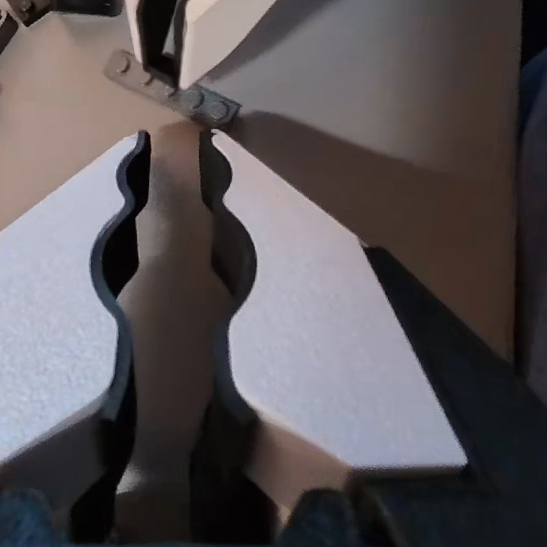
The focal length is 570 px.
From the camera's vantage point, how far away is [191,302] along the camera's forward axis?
154 mm

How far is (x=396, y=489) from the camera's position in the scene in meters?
0.07

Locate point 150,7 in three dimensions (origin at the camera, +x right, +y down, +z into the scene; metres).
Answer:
(-0.029, -0.063, 0.124)

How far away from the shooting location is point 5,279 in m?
0.08

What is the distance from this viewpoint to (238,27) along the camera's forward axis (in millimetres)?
122

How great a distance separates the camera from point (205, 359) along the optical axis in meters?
0.15

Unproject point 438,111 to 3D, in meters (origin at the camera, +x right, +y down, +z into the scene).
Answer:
(0.043, -0.046, 0.161)

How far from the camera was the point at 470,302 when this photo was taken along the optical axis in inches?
6.20

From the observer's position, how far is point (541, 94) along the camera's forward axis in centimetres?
15.2

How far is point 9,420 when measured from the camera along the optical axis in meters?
0.07

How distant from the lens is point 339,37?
16.1 cm

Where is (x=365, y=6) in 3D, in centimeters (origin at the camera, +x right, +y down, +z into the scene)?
(2.5, -7.8, 16.2)
